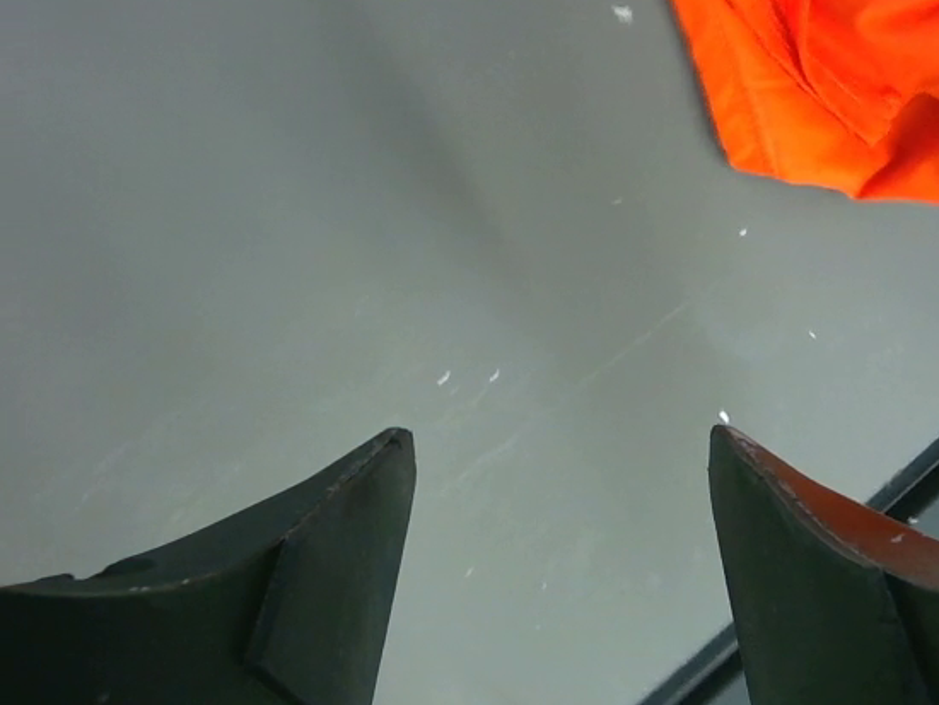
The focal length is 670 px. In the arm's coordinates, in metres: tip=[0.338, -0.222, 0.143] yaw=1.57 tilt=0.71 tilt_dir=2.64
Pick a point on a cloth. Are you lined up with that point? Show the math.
Cloth: pixel (912, 74)
Spot straight below the gripper: (441, 332)
Error right in the picture ≈ 0.169 m
Error up in the picture ≈ 0.094 m
Picture right, in the arm's axes = (cos(yaw), sin(yaw)) = (cos(1.57), sin(1.57)) = (0.001, 1.000)
Picture up, in the arm's axes = (-sin(yaw), cos(yaw)) = (-1.000, 0.001)
Move = error right · picture right + error up · picture up = 0.169 · (0.001, 1.000) + 0.094 · (-1.000, 0.001) = (-0.094, 0.169) m
Goal = tip + move = (0.338, -0.222) + (-0.094, 0.169) = (0.244, -0.053) m
Distance to move = √((-0.094)² + 0.169²) = 0.193 m
Lined up (within 0.02 m)? 0.193 ≥ 0.02, so no
